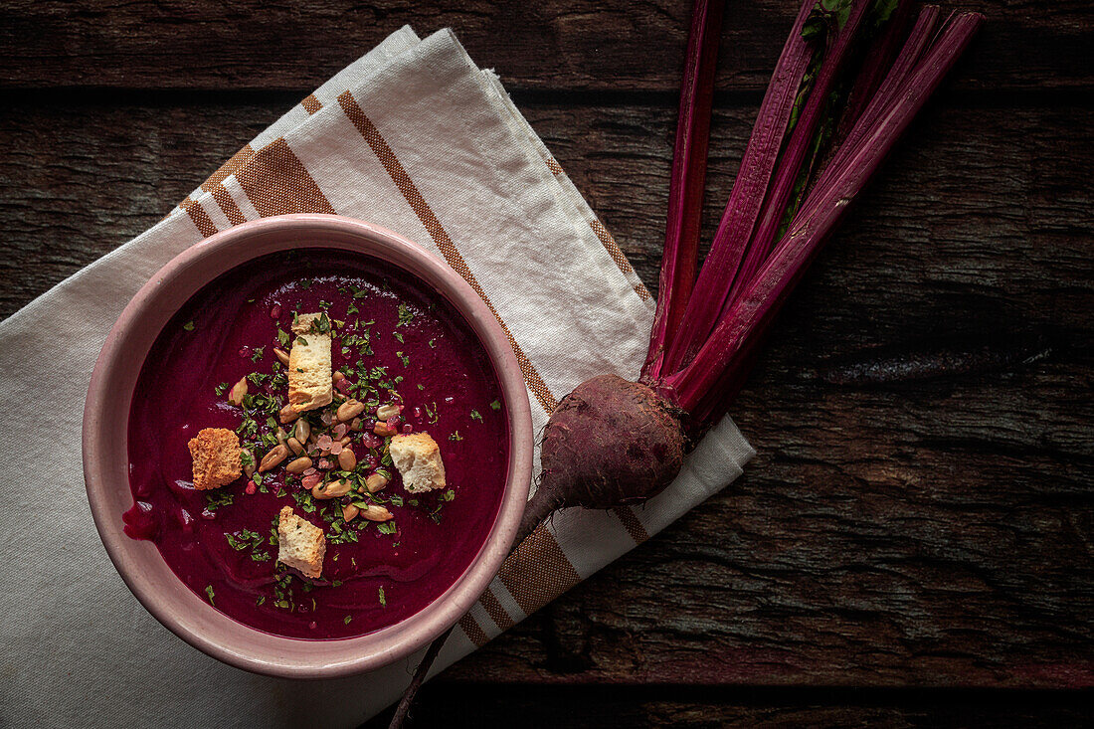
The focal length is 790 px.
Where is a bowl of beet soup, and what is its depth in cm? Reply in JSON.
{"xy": [306, 445], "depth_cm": 25.9}
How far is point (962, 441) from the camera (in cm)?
31.5
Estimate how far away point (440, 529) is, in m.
0.260
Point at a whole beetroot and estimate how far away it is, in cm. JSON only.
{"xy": [606, 449], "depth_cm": 27.4}
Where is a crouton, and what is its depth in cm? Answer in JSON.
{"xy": [309, 362], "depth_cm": 25.2}
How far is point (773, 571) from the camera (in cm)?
31.2
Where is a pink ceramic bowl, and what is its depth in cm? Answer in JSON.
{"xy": [116, 455], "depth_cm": 25.1}
